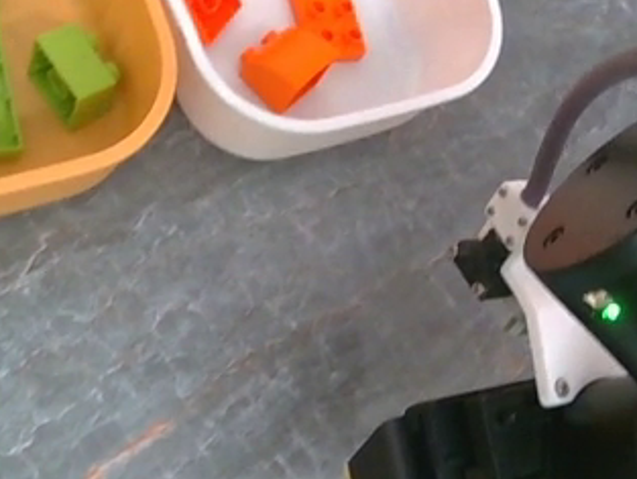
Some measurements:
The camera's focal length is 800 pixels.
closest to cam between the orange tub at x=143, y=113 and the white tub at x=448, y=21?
orange tub
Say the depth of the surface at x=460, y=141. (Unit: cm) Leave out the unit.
45.1
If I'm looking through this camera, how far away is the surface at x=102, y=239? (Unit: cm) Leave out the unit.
36.1
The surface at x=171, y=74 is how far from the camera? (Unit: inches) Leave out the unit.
12.7
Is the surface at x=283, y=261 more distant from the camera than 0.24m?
yes
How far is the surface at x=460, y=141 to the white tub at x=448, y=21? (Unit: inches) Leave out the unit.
2.6
